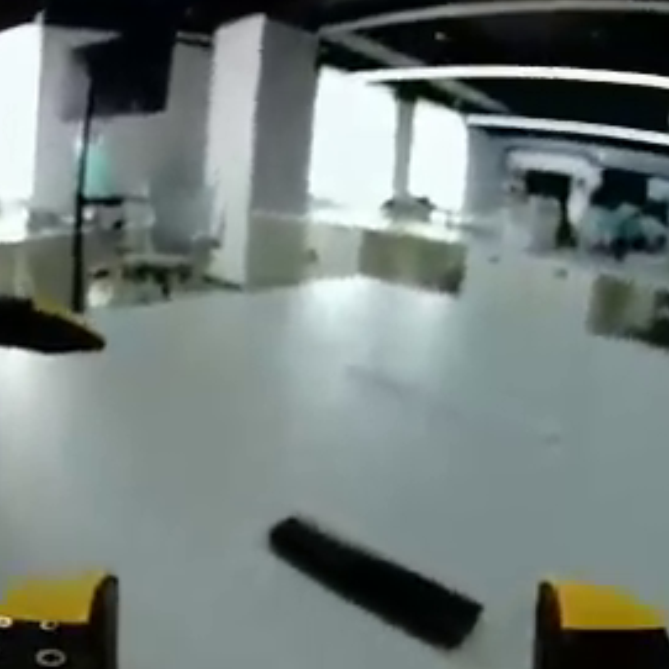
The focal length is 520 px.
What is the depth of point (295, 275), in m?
3.971
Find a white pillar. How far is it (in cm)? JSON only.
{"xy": [265, 60], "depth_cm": 369.4}
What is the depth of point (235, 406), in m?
0.552
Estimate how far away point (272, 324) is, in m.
0.864
